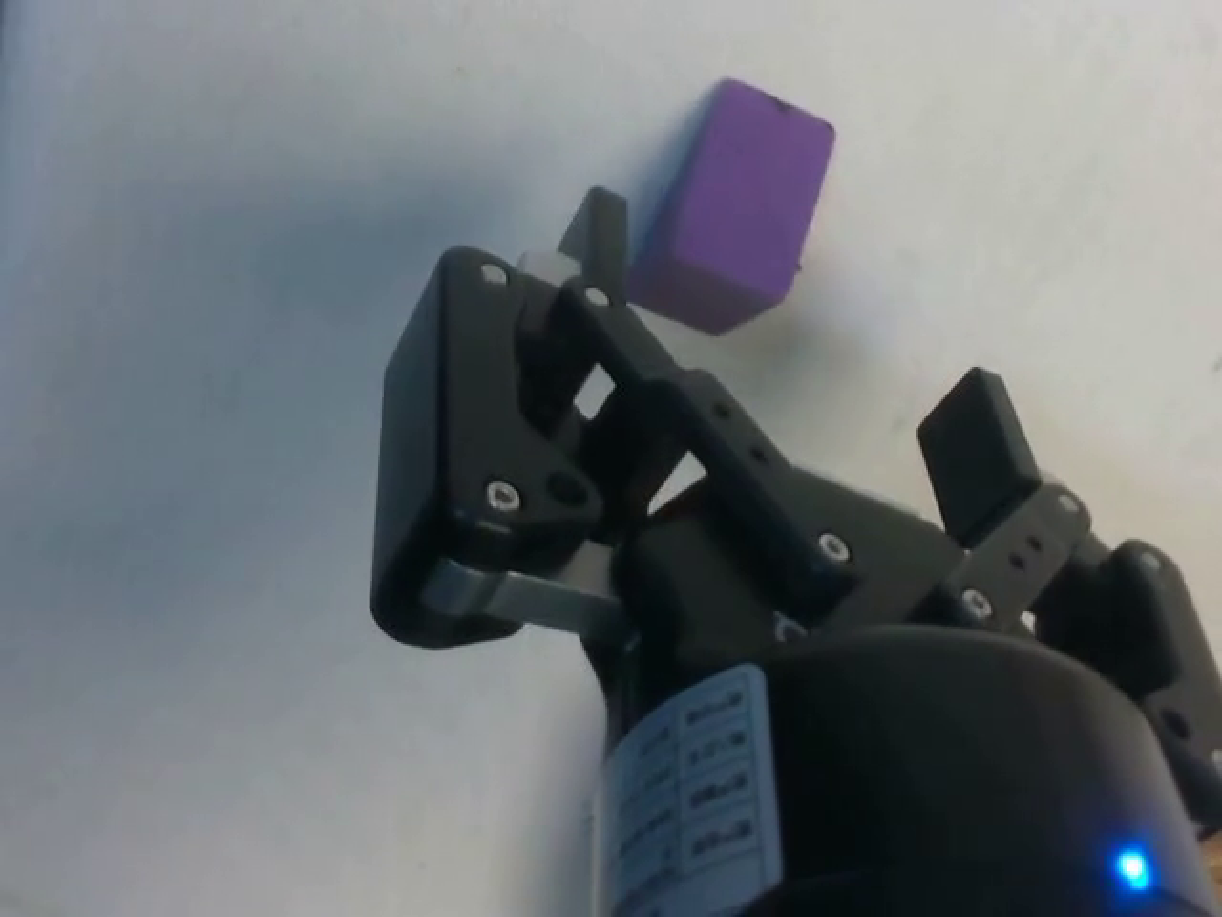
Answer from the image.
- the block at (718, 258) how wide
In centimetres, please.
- Close to 3.1 cm.
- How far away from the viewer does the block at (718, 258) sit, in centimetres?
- 25.5 cm.
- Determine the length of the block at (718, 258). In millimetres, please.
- About 57 mm, I think.
